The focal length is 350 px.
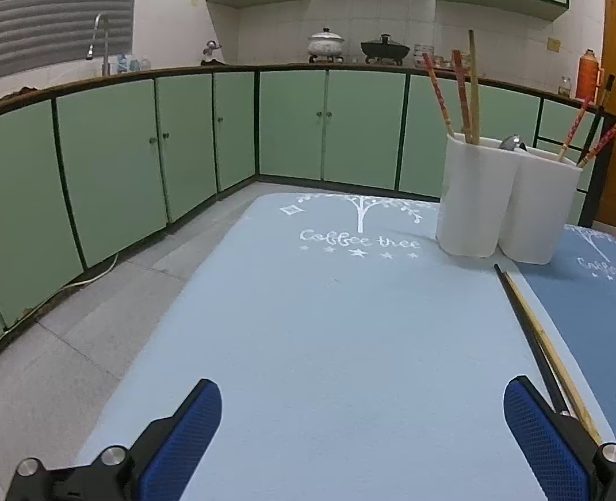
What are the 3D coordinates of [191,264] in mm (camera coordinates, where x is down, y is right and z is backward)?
(52, -478, -1395)

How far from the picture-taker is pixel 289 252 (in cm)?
36.3

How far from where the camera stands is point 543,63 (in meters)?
1.712

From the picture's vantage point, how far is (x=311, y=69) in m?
1.905

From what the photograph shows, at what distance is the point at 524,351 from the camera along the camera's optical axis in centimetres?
22.2

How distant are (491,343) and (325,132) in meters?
1.973

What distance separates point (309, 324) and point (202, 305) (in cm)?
9.3

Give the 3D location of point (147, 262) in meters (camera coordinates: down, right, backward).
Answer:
(0.038, -0.699, -1.419)

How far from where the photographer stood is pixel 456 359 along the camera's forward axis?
0.732ft

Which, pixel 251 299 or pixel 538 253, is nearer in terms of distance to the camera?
pixel 251 299

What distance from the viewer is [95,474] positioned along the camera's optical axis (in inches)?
2.17

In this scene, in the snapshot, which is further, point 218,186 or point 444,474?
point 218,186

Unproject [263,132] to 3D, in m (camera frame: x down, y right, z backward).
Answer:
(-0.771, -0.304, -2.208)

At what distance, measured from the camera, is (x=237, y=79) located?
6.243 feet

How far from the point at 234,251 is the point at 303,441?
23.3 centimetres

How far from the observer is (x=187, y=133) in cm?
162.4

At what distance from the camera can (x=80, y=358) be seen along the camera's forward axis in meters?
0.904

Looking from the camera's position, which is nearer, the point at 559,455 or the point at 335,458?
the point at 559,455

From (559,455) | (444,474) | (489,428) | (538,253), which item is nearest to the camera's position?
(559,455)

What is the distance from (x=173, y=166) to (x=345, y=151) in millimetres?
1000

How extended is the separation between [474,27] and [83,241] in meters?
2.509

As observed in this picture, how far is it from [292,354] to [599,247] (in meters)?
0.461

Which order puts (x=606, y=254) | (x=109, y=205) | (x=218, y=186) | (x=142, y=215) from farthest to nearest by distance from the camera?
(x=218, y=186) → (x=142, y=215) → (x=109, y=205) → (x=606, y=254)
